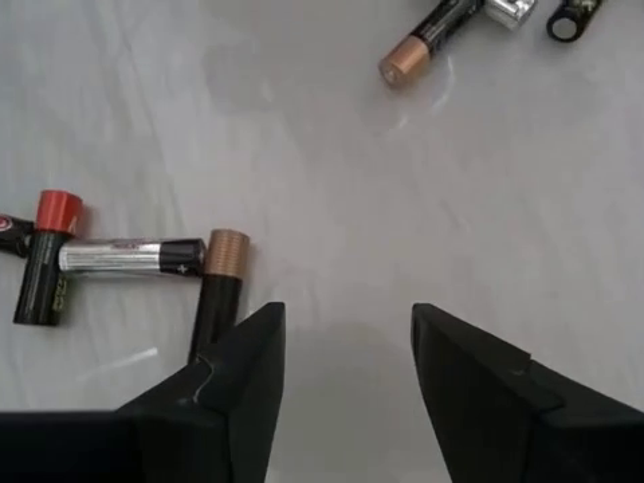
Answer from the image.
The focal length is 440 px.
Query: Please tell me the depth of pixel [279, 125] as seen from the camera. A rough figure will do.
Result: About 173 mm.
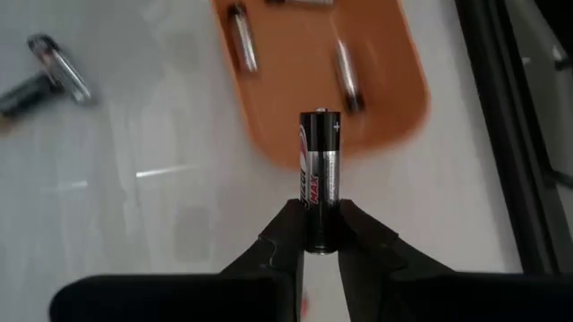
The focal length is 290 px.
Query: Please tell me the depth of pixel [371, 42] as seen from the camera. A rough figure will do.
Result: About 198 mm.
